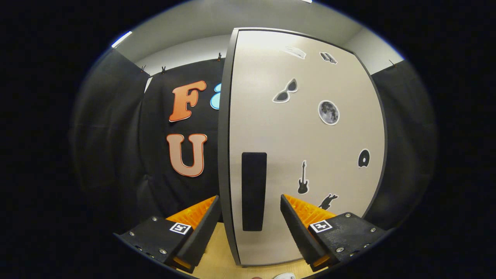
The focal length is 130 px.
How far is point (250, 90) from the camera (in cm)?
18.0
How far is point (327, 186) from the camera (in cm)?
17.8
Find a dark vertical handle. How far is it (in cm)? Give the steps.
Location: (254, 159)
Edges: (241, 191), (265, 192)
Apparent span = sqrt((265 - 241)^2 + (192 - 191)^2) = 24 px
True span ≈ 3.0 cm
Distance from the camera = focal length * true span / apparent span = 130 * 3.0 / 24 = 16.2 cm
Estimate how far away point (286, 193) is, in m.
0.180
